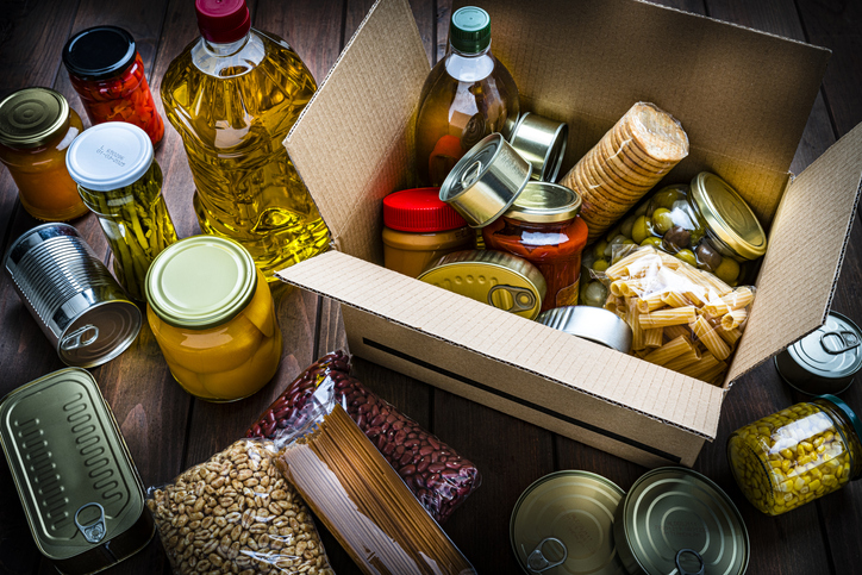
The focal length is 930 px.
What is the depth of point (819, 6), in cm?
106.5
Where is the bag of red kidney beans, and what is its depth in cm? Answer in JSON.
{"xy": [383, 430], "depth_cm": 76.0}
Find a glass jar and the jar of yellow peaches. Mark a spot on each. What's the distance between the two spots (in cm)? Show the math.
Glass jar: at (123, 198), depth: about 77.0 cm
Jar of yellow peaches: at (213, 318), depth: about 72.5 cm
Offset across the image: about 13.1 cm
Depth offset = 77.0 - 72.5 = 4.5 cm
Straight-line distance = sqrt(offset across the image^2 + depth offset^2) = sqrt(13.1^2 + 4.5^2) = 13.9 cm
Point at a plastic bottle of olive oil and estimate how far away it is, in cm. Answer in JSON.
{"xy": [463, 99], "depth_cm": 82.9}
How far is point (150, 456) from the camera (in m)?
0.806
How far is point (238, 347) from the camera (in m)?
0.761
